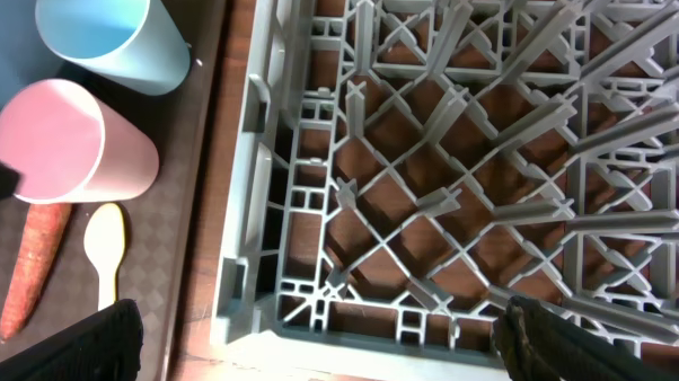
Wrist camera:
**Question:** With a dark bar growing down from the image's top, would the pink-white cup at x=81, y=153 stay uncovered longer than the light blue cup at x=111, y=33?
**Answer:** yes

**Question:** To measure how far the light blue cup at x=111, y=33 is from the gripper, holding the tape's zero end at the gripper, which way would the tape run as seen from the camera, right or left?
**Answer:** left

